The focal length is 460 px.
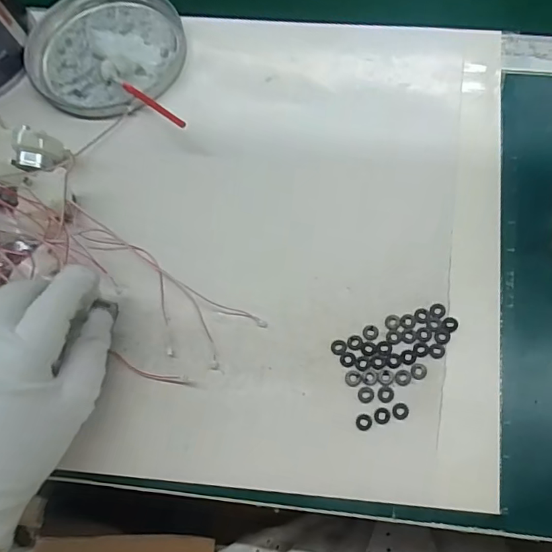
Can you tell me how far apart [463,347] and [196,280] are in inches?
7.65

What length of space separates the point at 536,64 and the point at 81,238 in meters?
0.378

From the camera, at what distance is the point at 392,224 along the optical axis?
1.116 feet

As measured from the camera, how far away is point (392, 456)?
10.66 inches

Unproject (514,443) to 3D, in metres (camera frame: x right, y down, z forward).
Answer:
(0.149, 0.104, 0.259)

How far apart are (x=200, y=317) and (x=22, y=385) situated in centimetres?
11.0

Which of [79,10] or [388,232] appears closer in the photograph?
[388,232]

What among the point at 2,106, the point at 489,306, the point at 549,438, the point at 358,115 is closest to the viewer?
the point at 549,438

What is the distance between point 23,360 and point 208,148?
207 mm

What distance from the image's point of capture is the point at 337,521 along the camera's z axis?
422 mm

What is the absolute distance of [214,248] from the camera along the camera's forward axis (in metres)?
0.359

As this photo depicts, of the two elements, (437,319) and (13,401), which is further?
(437,319)

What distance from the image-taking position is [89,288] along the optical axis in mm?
313

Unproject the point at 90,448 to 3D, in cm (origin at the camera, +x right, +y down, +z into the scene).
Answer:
(-10.8, 10.4, 29.1)

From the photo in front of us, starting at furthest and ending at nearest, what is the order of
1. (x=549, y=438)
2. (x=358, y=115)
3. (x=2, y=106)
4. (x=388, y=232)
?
(x=2, y=106)
(x=358, y=115)
(x=388, y=232)
(x=549, y=438)

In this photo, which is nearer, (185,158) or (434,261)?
(434,261)

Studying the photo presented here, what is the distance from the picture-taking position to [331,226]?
35.0cm

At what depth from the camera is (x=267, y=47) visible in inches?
16.59

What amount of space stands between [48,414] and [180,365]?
79 mm

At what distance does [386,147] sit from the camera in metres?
0.366

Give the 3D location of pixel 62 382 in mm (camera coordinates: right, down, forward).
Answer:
(-118, 63, 284)

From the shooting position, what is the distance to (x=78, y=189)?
0.389 metres

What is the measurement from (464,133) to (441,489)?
0.866ft
